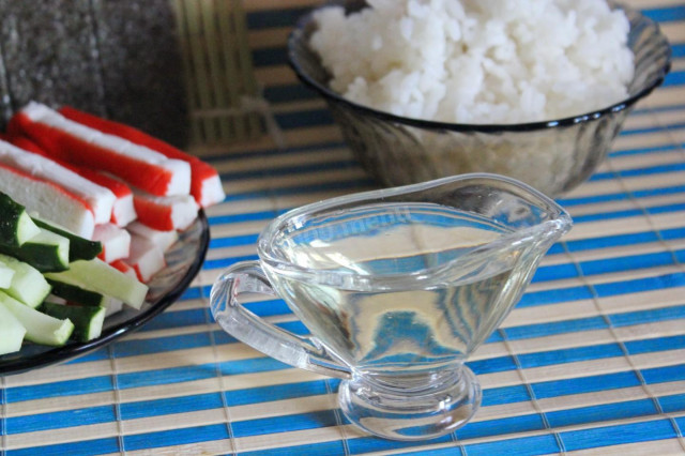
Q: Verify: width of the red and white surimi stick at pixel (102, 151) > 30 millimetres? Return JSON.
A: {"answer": false}
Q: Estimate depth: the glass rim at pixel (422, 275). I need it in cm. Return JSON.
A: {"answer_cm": 43.7}
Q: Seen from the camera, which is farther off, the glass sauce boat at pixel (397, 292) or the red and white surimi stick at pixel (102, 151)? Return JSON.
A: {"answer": "red and white surimi stick"}
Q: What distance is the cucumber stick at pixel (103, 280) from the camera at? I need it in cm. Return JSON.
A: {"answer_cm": 50.9}
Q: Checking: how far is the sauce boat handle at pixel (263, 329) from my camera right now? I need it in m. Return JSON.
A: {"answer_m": 0.474}
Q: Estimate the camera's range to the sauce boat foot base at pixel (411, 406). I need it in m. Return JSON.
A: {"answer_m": 0.475}
